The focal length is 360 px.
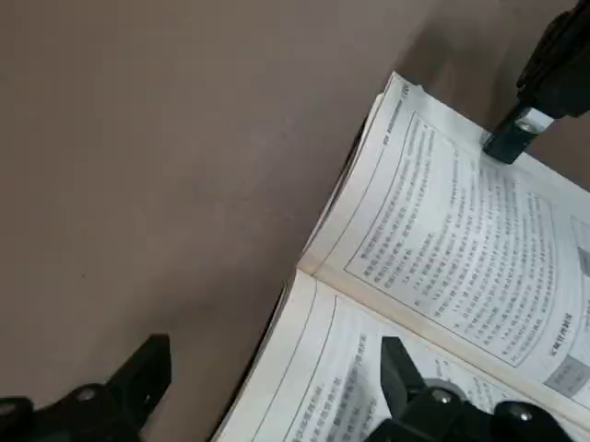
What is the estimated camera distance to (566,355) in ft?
0.678

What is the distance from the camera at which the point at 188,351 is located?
18.3 cm

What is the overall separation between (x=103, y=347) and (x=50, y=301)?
0.035 m

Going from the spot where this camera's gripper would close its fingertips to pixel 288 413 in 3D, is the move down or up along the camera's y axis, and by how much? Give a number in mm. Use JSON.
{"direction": "down", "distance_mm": 28}

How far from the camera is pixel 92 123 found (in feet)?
0.664

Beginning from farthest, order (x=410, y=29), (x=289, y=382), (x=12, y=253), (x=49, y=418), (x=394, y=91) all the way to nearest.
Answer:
(x=410, y=29), (x=394, y=91), (x=12, y=253), (x=289, y=382), (x=49, y=418)

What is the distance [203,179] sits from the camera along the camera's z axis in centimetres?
21.0

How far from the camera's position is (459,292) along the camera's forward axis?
0.657 ft

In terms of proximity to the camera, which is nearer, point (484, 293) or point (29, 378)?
point (29, 378)

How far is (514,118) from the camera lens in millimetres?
237

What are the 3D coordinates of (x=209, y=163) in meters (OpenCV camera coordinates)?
(-0.052, -0.037, 0.213)

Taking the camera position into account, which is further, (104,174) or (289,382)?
(104,174)

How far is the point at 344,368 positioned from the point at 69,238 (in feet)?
0.500

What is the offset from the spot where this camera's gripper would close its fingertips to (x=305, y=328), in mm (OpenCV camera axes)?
(12, -3, 10)

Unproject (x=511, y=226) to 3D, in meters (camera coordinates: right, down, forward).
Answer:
(0.133, 0.001, 0.219)

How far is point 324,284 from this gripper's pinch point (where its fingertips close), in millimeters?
49

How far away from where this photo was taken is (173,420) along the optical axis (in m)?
0.173

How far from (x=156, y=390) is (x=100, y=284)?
0.259ft

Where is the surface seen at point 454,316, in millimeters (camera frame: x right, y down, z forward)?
(89, 51, 201)

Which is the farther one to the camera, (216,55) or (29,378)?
(216,55)

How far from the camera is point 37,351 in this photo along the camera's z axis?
0.548ft

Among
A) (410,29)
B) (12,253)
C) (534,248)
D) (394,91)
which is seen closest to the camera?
(12,253)

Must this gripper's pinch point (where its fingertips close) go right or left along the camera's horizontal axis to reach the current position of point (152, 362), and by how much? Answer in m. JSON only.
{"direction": "left", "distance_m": 0.042}

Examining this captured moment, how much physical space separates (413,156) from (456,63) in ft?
0.421

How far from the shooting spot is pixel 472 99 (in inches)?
11.07

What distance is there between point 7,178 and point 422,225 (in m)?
0.223
